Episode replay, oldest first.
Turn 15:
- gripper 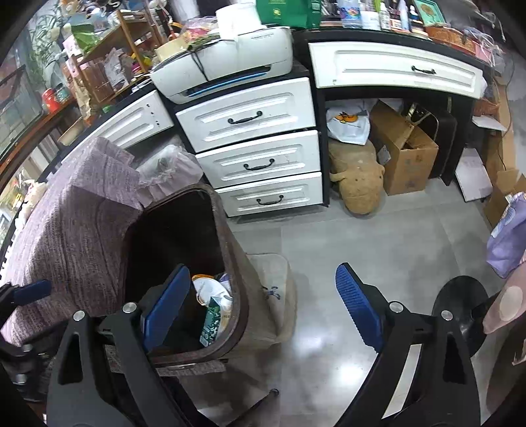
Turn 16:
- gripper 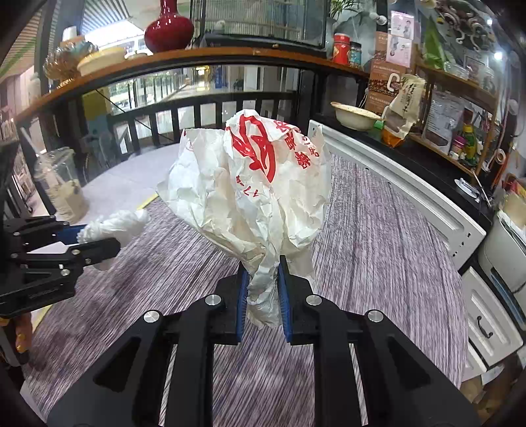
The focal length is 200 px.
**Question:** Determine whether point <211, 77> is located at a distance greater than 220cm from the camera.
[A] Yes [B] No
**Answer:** [B]

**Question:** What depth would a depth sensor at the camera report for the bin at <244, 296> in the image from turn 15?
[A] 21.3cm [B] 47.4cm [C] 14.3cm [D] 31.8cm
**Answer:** [A]

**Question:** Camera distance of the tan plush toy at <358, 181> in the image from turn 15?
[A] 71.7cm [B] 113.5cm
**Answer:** [A]

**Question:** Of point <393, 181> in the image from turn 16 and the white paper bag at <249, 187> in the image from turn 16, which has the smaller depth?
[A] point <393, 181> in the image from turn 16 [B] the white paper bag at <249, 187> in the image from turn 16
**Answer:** [B]

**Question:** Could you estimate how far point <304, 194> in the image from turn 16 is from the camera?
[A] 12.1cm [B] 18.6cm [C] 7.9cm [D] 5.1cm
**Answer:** [A]

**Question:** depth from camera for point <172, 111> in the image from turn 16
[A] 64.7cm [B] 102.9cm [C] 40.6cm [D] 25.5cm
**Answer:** [B]

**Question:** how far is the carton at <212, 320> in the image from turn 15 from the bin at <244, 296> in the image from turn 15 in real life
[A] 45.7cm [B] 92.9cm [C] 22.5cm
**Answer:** [C]

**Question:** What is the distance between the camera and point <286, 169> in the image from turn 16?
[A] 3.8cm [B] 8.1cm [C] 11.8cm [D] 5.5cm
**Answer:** [C]

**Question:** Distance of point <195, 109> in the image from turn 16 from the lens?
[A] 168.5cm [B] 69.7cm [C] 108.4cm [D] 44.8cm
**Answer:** [C]

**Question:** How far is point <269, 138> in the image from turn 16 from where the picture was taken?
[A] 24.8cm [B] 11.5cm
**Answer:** [B]

